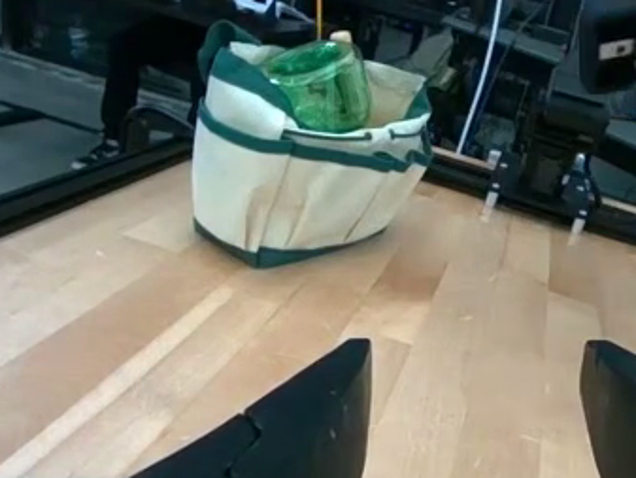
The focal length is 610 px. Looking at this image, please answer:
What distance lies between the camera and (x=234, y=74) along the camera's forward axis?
434 millimetres

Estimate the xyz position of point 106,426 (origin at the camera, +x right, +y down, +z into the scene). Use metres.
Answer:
(-0.100, 0.090, 0.311)

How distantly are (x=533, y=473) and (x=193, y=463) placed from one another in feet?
1.01

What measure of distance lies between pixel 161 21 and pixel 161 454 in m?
2.37

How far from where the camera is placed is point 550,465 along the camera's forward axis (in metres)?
0.33

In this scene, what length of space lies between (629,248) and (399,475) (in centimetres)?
50.9

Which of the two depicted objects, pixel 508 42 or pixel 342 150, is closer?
pixel 342 150

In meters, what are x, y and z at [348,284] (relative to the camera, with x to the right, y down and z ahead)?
(0.025, 0.036, 0.481)

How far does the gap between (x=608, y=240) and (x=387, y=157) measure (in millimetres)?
369

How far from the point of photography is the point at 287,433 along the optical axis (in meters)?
0.07

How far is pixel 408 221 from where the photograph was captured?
2.040 feet

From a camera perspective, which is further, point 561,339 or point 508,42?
point 508,42

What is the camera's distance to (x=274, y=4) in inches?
94.34

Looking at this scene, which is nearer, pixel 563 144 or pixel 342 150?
pixel 342 150

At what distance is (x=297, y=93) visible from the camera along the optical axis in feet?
1.52

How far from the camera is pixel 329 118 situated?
0.48 metres

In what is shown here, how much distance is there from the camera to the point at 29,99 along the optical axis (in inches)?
128.33
